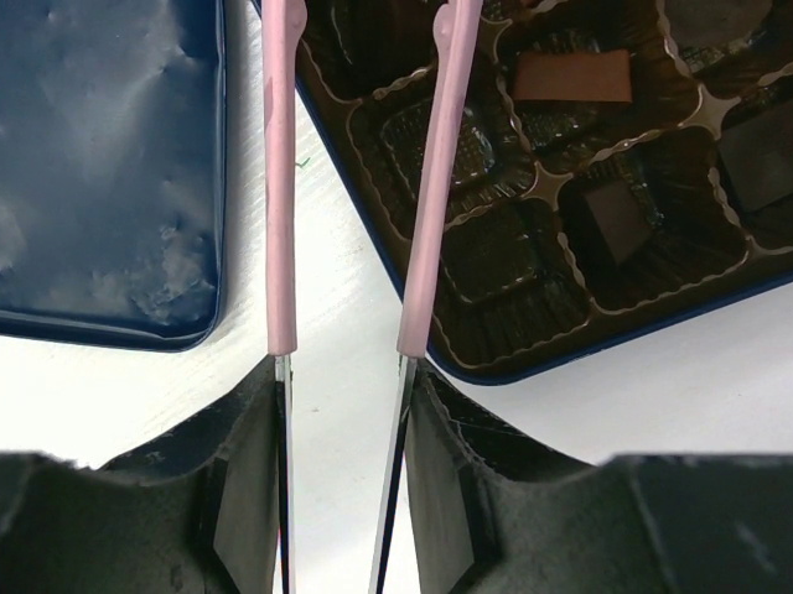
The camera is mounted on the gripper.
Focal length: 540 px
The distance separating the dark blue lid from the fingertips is 167mm.
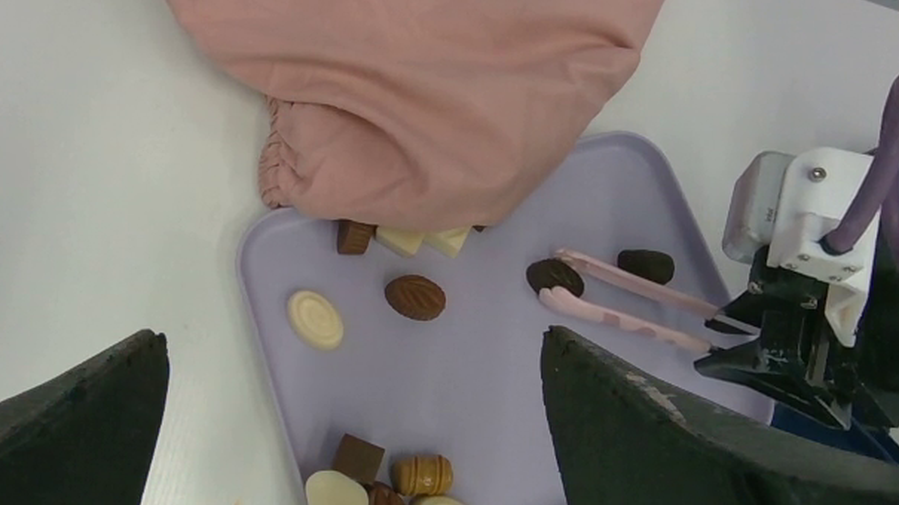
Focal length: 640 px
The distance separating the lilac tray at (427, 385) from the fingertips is 235mm.
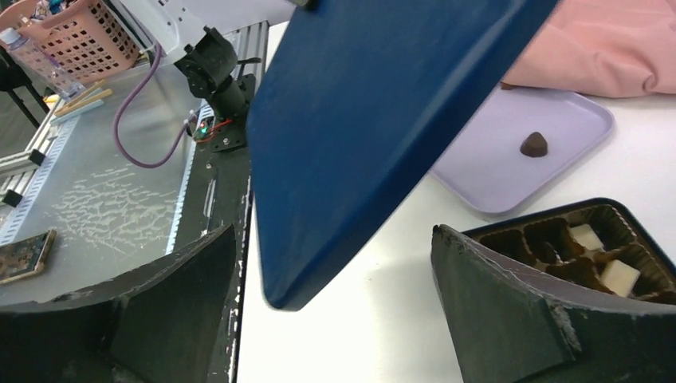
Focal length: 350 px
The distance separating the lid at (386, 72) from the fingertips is 68mm.
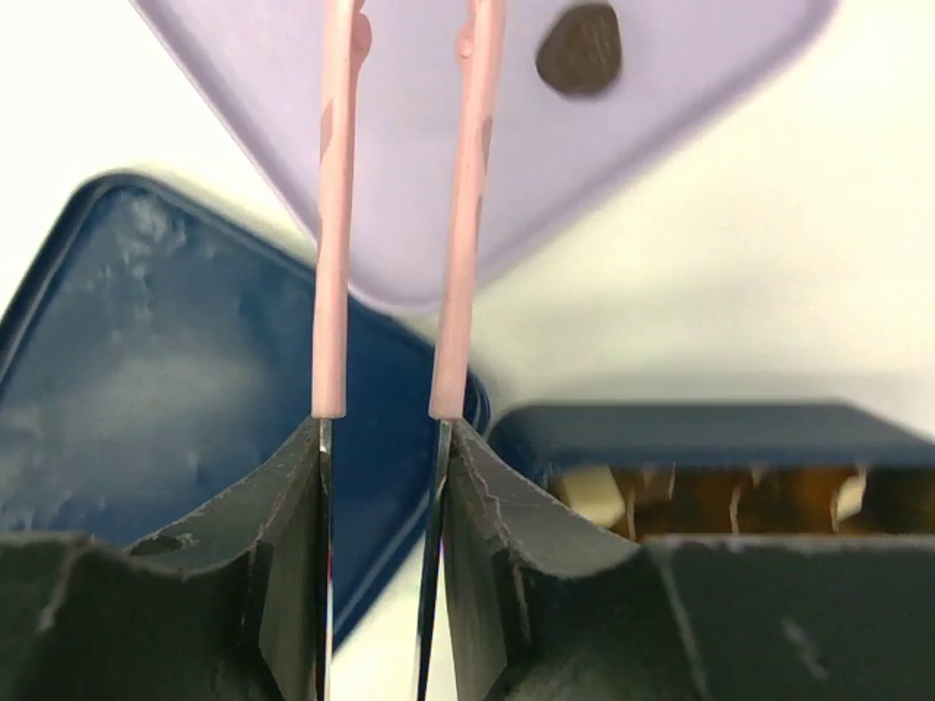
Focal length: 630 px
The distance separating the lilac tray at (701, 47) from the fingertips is 200mm.
